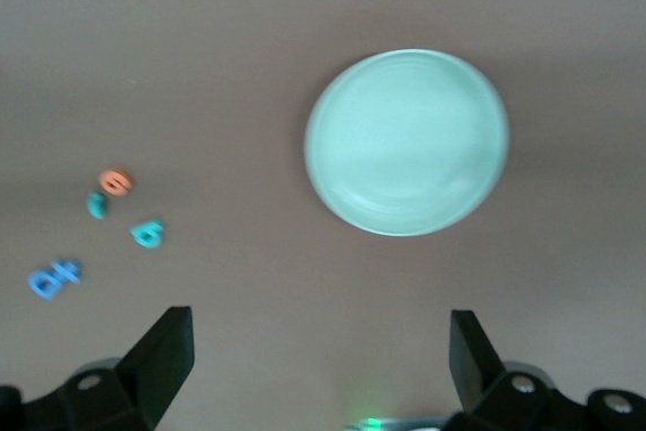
Query: Tell me the distance from the viewpoint to the green plate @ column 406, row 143. [mm] Digits only.
Result: 461
Query: What up/down adjustment of the end effector, in its own frame, centers it on the green plate, in mm? Digits only. Count down as positive.
Result: -42
Query: Relative to the gripper, how far over to the left or right is the green plate, in mm? Digits only. Positive means left.
Result: -67
